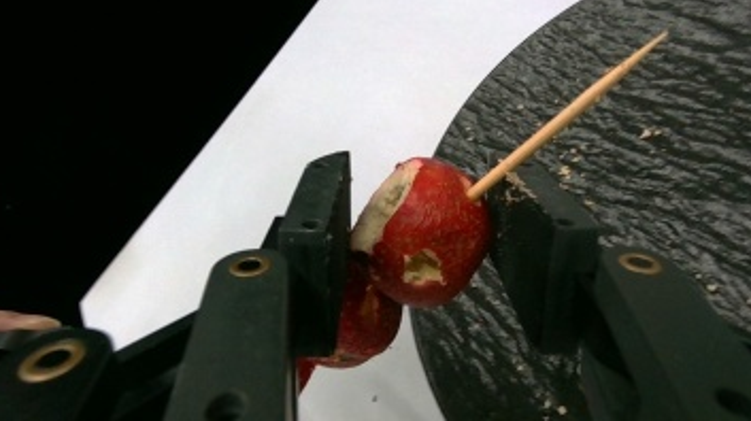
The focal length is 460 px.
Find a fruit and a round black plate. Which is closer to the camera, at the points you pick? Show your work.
Fruit: at (422, 234), depth ≈ 9.0 cm
Round black plate: at (698, 162), depth ≈ 14.6 cm
Compare the depths: 9.0 < 14.6
Closer: fruit
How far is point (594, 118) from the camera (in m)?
0.18
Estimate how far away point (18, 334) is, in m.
0.17
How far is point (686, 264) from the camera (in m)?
0.13
